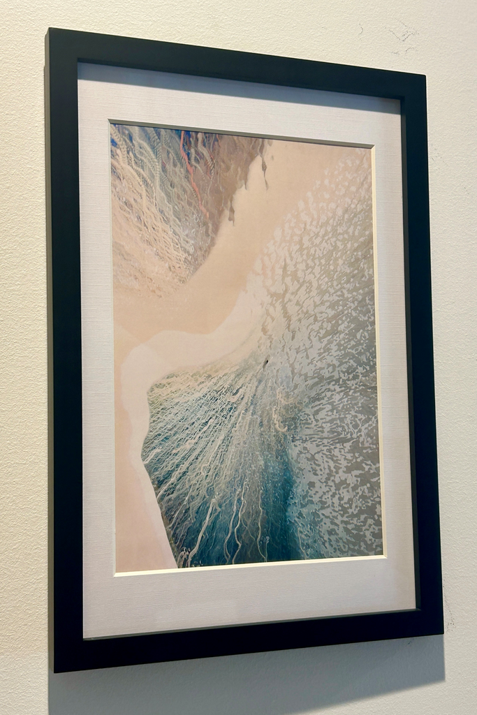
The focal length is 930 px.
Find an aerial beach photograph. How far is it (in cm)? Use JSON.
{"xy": [242, 349], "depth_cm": 74.1}
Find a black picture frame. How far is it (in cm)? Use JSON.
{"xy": [70, 354], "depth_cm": 69.6}
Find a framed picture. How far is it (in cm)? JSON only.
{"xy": [235, 355], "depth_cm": 73.9}
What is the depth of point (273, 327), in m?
0.750
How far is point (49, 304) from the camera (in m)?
0.709
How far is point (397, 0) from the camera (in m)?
0.811
